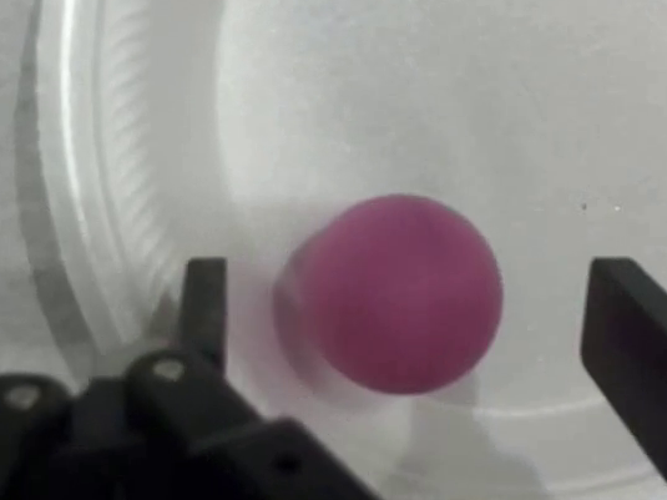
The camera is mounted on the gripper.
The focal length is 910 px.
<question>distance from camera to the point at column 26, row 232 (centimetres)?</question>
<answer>approx. 18.1 centimetres</answer>
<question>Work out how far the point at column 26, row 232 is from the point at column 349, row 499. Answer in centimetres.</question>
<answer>approx. 11.3 centimetres</answer>
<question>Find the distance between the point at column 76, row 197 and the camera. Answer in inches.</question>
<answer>approx. 6.3 inches</answer>
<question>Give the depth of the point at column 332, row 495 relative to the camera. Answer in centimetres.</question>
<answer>approx. 9.3 centimetres</answer>
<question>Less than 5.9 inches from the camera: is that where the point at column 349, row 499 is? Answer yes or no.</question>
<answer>yes</answer>
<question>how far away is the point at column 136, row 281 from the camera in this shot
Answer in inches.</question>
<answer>approx. 6.6 inches</answer>
